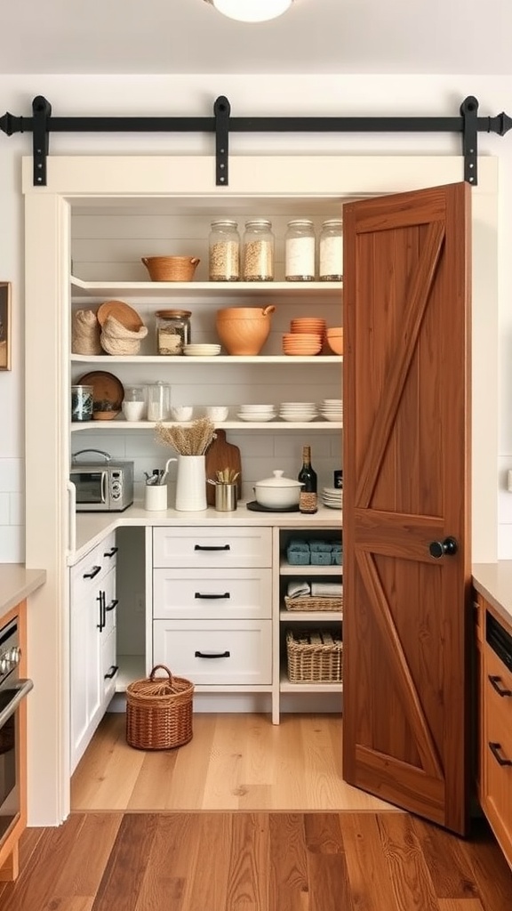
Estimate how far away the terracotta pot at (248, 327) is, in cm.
427.0
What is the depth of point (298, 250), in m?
4.078
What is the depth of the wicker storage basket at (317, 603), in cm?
417.2
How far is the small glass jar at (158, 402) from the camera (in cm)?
443.8
